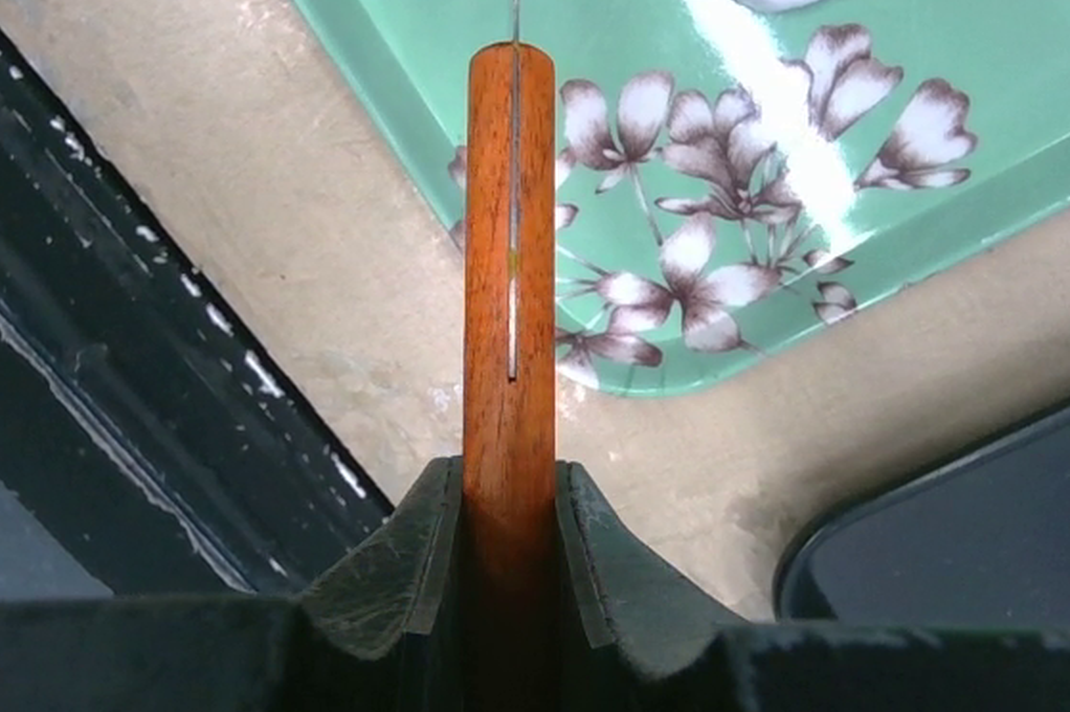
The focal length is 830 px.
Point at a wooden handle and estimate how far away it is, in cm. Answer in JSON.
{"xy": [512, 580], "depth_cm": 11.7}
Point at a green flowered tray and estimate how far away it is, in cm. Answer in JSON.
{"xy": [816, 148], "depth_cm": 23.1}
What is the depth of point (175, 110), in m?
0.247
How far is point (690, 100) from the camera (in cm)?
23.0
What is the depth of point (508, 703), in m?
0.111
